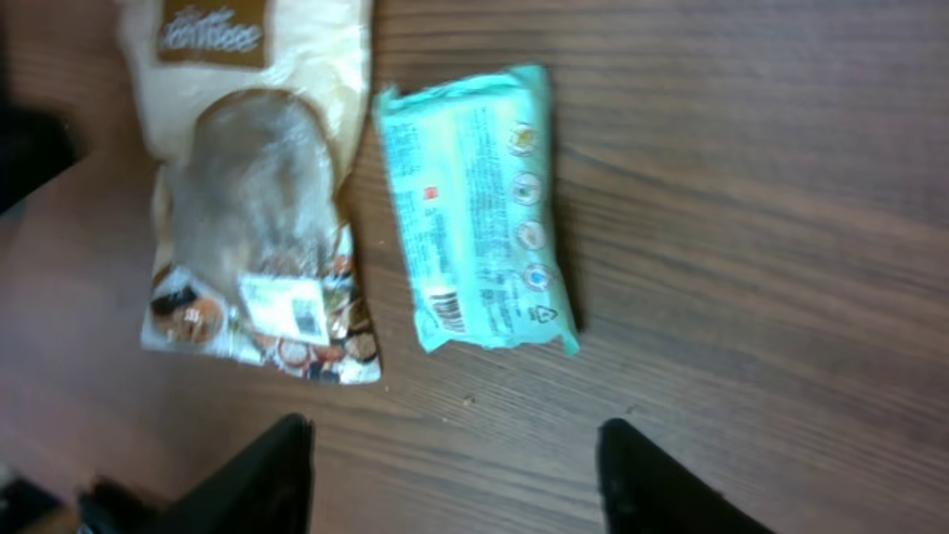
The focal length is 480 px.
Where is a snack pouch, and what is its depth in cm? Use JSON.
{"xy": [463, 131], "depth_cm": 19.2}
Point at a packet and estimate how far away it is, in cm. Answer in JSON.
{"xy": [248, 67], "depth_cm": 22.2}
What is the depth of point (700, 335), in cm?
20.8
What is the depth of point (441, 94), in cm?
19.6
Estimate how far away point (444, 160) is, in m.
0.20
